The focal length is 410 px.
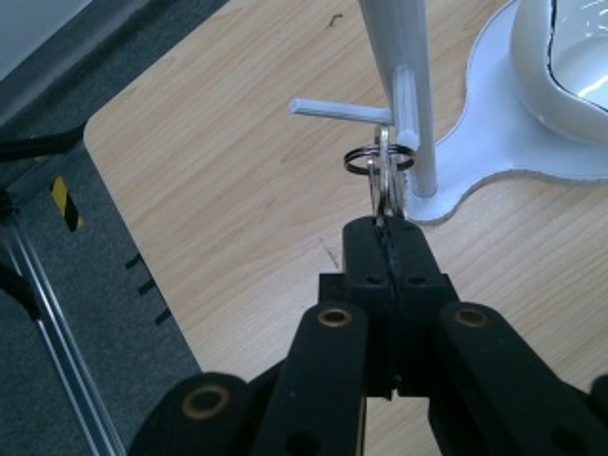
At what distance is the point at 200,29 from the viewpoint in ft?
1.415

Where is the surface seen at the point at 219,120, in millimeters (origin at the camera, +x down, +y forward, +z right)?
(-103, 403, -80)

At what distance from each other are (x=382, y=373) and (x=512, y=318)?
252 millimetres

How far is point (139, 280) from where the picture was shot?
3.750 ft

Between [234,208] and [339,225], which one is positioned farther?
[234,208]

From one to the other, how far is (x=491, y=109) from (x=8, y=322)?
1.435m

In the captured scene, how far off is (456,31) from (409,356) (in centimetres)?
34.5

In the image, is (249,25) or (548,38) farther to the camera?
(249,25)

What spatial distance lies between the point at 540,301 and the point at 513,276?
2.5 cm

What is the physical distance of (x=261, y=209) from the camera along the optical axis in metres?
0.372

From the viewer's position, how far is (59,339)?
1.196 m

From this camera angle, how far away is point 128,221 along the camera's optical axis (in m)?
0.417

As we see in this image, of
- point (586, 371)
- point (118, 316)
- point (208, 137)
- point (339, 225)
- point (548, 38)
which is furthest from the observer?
point (118, 316)

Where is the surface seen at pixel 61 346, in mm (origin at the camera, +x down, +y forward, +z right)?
(329, 1189, -667)

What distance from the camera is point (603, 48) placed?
0.283 metres

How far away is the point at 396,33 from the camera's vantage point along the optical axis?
0.130 metres

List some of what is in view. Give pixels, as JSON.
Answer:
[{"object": "metal ring", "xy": [373, 158]}]

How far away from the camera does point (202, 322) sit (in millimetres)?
370
